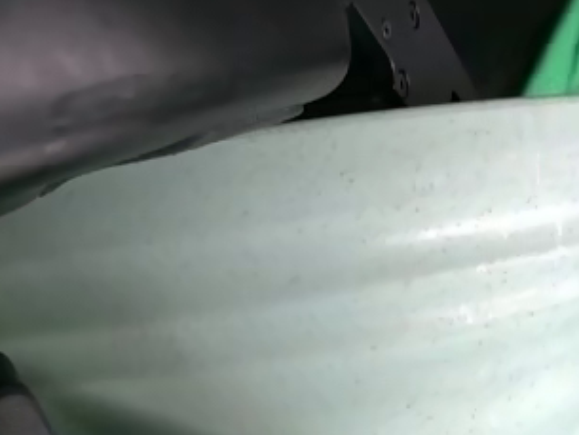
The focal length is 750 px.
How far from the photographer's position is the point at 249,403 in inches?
3.48

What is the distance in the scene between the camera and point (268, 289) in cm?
8.4

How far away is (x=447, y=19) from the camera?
0.764 metres

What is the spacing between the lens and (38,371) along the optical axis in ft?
0.285

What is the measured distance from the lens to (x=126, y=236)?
81mm

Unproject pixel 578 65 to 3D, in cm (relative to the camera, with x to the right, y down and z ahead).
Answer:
(30.4, -16.0, 77.6)

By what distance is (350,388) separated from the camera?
3.51 inches

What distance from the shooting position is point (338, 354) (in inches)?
3.44

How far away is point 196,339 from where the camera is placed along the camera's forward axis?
0.085 m

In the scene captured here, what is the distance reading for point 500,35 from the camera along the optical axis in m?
0.738
